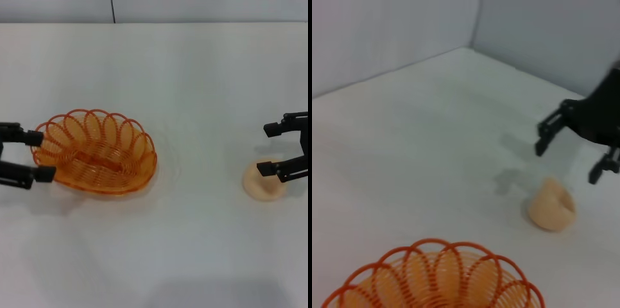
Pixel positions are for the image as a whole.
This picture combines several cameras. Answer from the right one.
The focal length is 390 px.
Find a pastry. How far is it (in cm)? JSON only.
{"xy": [551, 205], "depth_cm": 41.9}
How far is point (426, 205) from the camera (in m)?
0.410
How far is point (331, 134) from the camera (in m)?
0.467
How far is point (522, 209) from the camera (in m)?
0.454
